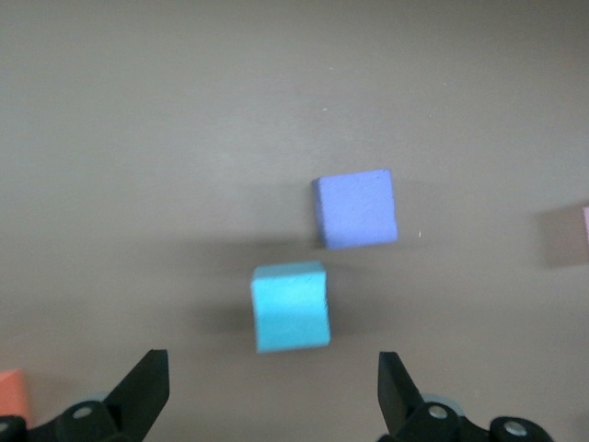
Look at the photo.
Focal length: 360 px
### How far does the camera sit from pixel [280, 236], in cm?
34.5 cm

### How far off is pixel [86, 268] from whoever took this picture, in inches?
13.3 in

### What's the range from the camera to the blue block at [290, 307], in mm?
290 mm

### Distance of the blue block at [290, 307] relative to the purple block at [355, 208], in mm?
96 mm

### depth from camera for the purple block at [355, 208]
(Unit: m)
0.286 m

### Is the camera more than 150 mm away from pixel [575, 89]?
Yes

